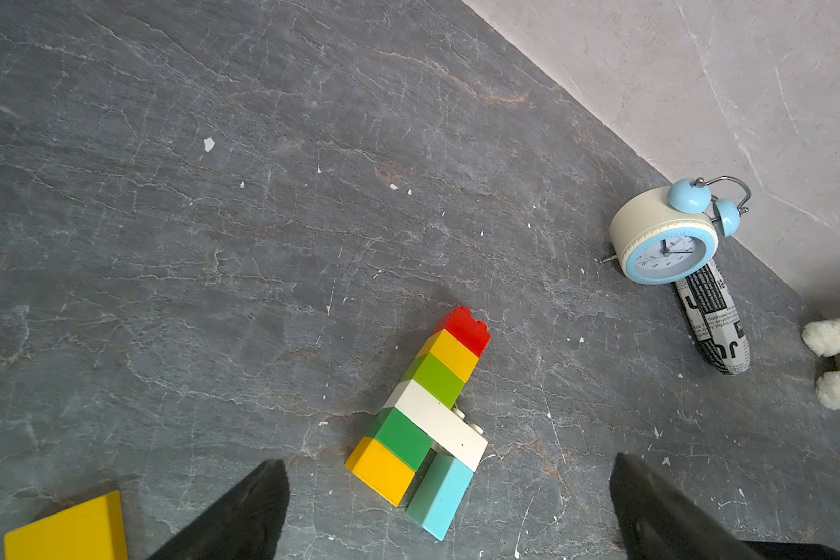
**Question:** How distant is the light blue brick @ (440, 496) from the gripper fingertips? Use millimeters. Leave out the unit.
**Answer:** 120

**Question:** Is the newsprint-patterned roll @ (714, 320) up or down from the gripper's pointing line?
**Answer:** down

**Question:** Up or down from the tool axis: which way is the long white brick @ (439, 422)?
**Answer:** down

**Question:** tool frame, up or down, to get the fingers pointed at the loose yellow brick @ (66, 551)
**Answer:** down

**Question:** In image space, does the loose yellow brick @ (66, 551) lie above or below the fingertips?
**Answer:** below

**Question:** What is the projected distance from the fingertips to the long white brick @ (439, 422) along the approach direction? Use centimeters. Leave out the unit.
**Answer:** 9.1

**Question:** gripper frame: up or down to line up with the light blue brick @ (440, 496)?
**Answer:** down

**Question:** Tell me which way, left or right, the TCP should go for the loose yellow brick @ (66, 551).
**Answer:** left

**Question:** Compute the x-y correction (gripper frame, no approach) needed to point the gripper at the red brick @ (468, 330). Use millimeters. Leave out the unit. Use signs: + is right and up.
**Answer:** [13, -44]

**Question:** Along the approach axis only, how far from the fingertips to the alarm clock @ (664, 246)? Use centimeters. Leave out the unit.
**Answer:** 24.8

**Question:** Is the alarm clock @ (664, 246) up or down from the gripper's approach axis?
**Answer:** down

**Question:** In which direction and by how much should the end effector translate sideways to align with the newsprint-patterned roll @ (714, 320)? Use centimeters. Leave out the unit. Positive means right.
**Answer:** 28.8

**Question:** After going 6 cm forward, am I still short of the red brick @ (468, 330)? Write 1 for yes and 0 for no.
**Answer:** 1

